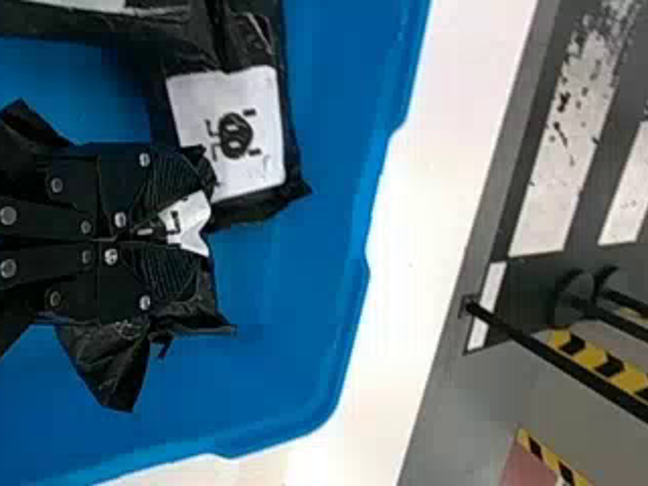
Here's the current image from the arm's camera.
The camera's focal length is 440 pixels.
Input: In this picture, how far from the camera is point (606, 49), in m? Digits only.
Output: 1.643
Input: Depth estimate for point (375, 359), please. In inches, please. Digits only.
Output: 16.4
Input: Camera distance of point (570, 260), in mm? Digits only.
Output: 2081
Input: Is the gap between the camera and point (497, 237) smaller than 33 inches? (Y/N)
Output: N
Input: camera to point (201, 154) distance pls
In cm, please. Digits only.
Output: 22.0
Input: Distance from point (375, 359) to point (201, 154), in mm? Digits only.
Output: 273
